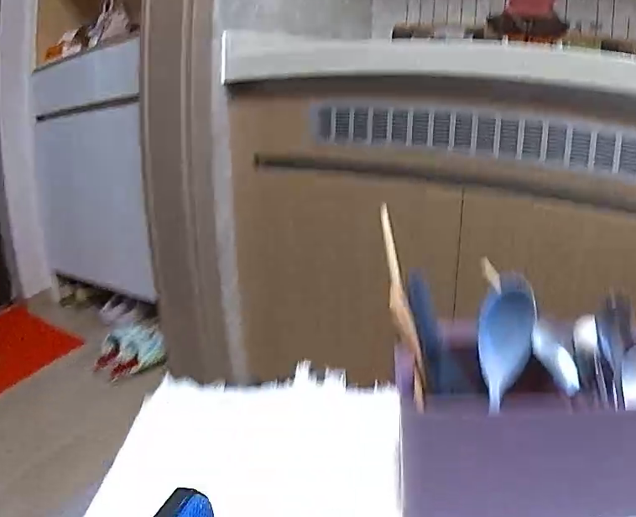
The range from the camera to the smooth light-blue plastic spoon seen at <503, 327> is 30 cm.
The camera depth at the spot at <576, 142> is 69 cm.
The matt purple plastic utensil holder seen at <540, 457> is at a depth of 24 cm.
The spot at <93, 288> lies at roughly 197 cm from the camera.
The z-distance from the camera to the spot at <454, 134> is 80 cm.
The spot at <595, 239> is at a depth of 71 cm.
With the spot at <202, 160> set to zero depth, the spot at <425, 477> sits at -76 cm.
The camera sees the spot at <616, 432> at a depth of 23 cm.
